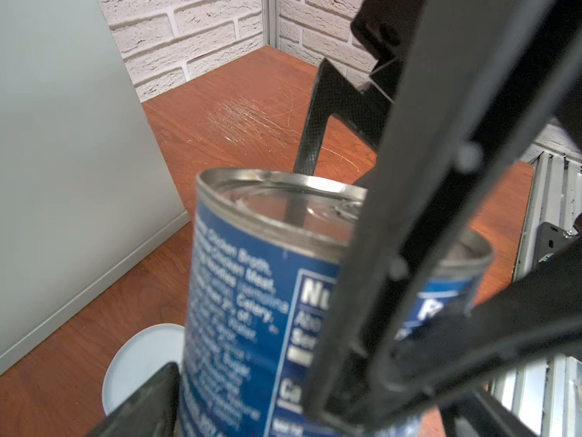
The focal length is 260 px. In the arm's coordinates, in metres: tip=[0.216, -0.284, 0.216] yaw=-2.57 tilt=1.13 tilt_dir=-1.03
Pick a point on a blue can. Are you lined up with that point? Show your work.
Blue can: pixel (268, 343)
Spot straight below the gripper: (307, 374)
Error right in the picture ≈ -0.011 m
Error up in the picture ≈ -0.005 m, ignoring height (the point only appears above the landing spot because of the viewpoint)
Picture right, in the arm's axes = (cos(yaw), sin(yaw)) = (cos(-2.57), sin(-2.57)) = (-0.841, -0.541)
Picture up, in the arm's axes = (-sin(yaw), cos(yaw)) = (0.541, -0.841)
Move = error right * picture right + error up * picture up = -0.011 * (-0.841, -0.541) + (-0.005) * (0.541, -0.841) = (0.007, 0.010) m
Goal = tip + move = (0.216, -0.284) + (0.007, 0.010) = (0.223, -0.274) m
Distance to move = sqrt(0.007^2 + 0.010^2) = 0.012 m
Lined up (within 0.02 m)? 0.012 < 0.02, so yes
